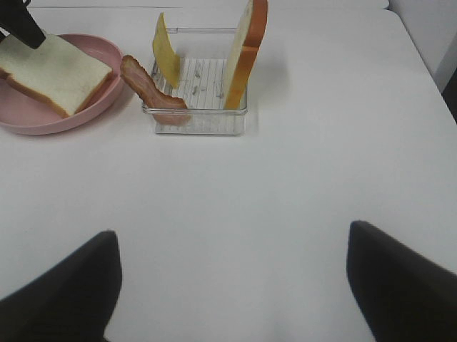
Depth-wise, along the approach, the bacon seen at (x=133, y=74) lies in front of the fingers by 34 cm.
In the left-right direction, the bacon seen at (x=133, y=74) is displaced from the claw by 11 cm to the left.
